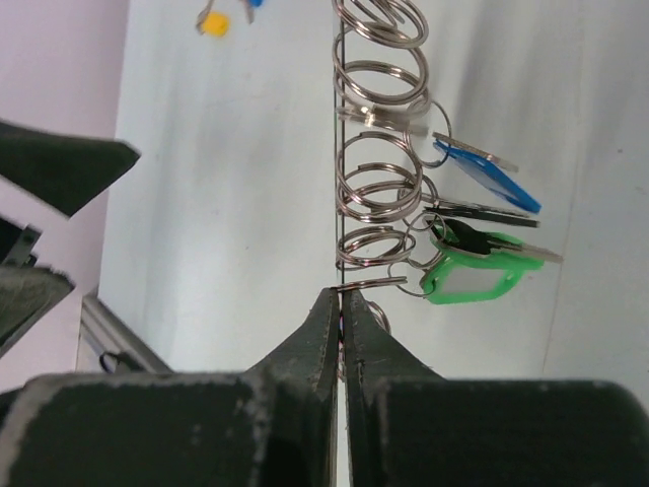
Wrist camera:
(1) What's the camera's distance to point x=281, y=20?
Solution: Estimated at 384mm.
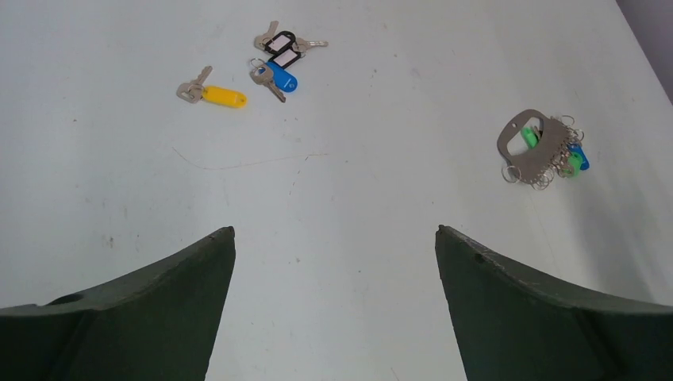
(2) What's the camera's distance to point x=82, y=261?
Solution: Estimated at 295mm.
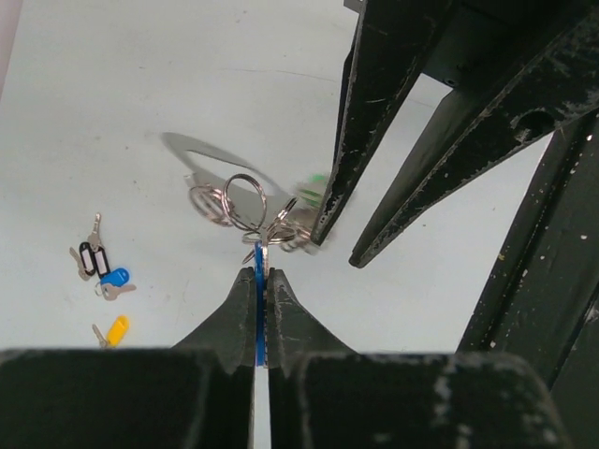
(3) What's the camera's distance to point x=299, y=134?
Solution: Estimated at 456mm.
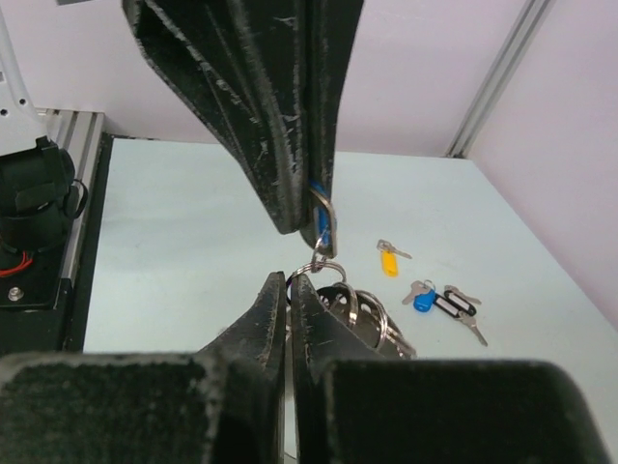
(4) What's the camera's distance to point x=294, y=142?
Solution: Estimated at 113mm.
